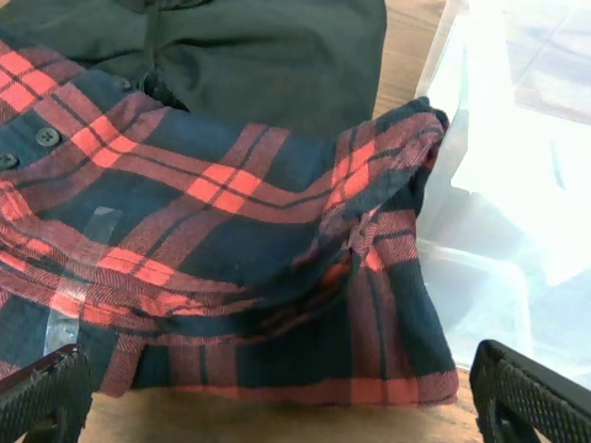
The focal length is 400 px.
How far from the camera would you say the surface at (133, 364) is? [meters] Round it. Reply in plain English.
The range from the camera to the surface at (133, 364) is 0.16 meters.
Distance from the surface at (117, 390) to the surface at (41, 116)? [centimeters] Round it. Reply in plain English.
The distance of the surface at (41, 116) from the surface at (117, 390) is about 15 centimeters.
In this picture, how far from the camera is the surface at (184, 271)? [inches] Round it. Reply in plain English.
The estimated depth of the surface at (184, 271) from the camera is 7 inches.
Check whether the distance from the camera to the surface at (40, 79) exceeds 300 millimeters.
no
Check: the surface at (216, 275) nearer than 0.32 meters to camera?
yes
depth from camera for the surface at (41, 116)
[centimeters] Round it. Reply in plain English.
Seen from the camera, the surface at (41, 116) lies at a depth of 21 centimeters.
